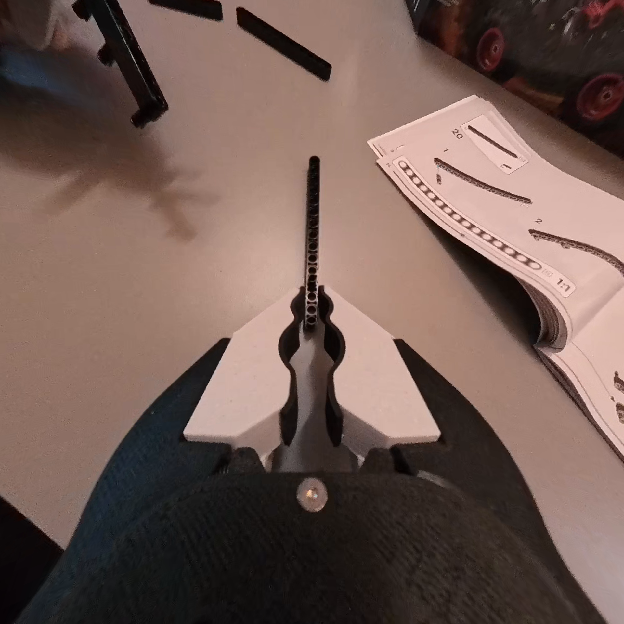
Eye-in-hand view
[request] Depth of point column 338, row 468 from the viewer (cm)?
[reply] 13.6
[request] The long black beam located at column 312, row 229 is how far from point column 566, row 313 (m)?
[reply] 0.153
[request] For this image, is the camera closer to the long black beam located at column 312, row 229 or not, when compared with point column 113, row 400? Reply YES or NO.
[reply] NO
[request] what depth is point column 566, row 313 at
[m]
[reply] 0.147
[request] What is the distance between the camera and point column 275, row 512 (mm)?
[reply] 47
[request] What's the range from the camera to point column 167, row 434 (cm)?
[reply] 6.3
